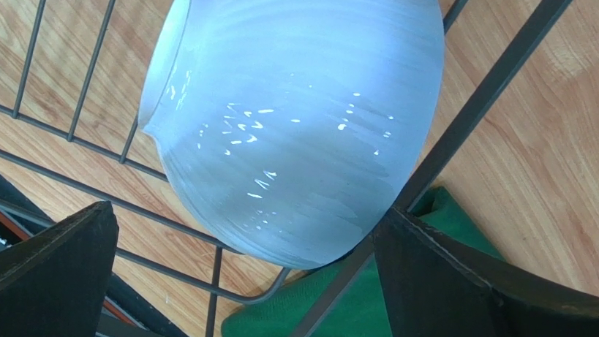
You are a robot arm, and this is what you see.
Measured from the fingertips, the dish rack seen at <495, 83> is 8.3 cm away.
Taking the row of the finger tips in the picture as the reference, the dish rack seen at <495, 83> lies above it.
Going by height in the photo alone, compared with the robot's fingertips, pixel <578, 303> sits lower.
